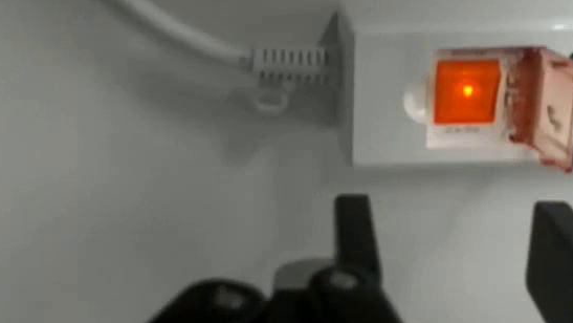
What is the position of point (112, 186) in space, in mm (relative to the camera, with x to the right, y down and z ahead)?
(-67, 10, 300)

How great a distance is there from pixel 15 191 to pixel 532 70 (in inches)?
7.72

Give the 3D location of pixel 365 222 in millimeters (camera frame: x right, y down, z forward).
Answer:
(16, 12, 151)

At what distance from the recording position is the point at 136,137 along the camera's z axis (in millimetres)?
293

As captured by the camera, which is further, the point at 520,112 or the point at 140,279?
the point at 140,279

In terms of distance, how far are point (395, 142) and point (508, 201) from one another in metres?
0.07

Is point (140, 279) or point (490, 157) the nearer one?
point (490, 157)

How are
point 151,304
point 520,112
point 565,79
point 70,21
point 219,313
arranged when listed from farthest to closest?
point 151,304 > point 70,21 > point 520,112 > point 565,79 > point 219,313

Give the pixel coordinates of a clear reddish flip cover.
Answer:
[555,109]

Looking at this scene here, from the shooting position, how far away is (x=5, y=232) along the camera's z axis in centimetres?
30.6

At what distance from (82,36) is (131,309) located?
115 mm

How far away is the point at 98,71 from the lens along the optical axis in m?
0.28

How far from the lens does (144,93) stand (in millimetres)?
287

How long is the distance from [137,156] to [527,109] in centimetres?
14.4

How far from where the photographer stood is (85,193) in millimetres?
301

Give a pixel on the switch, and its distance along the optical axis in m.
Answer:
(466, 93), 0.255 m

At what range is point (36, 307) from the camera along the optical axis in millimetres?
319

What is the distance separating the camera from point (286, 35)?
0.28m

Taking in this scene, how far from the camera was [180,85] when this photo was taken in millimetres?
286
